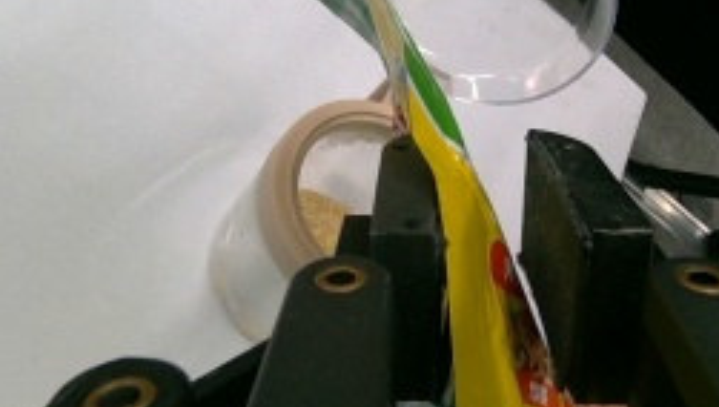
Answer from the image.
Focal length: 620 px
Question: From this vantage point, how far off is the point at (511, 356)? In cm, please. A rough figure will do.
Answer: 9cm

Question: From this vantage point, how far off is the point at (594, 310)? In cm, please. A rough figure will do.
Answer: 8cm

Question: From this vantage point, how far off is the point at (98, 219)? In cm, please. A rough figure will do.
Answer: 27cm

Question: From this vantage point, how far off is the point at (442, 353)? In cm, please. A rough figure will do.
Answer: 9cm

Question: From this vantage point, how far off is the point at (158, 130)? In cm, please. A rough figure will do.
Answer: 30cm

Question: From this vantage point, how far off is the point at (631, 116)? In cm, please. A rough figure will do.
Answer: 44cm

